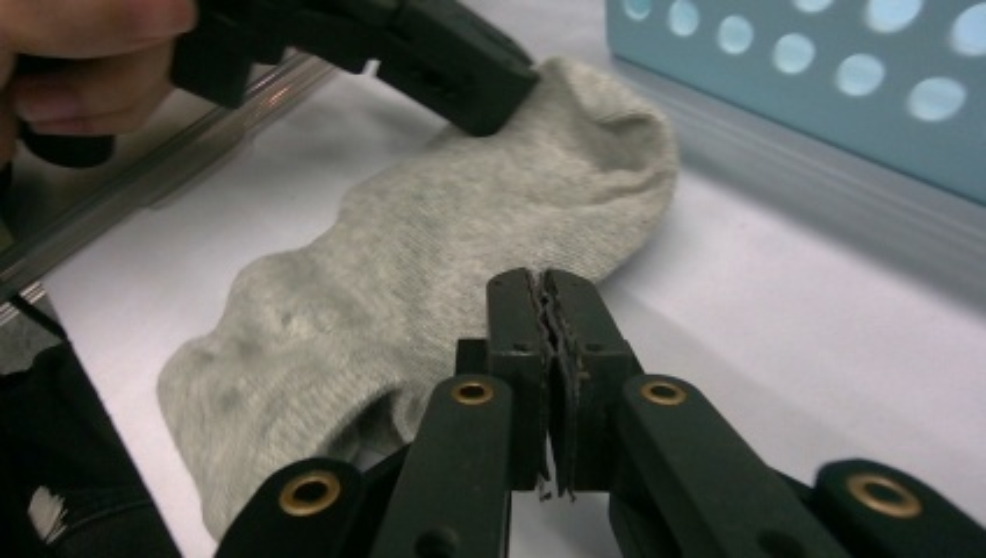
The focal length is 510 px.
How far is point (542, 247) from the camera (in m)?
0.104
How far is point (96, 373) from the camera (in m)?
0.132
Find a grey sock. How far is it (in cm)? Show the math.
Location: (408, 268)
Endpoints: (185, 458), (657, 112)
Size in the image = sqrt((657 - 185)**2 + (458 - 112)**2) = 585 px
Physical size ~ 11.6 cm
Depth = focal length * physical size / size in the image = 510 * 11.6 / 585 = 10.1 cm
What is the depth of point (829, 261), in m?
0.112
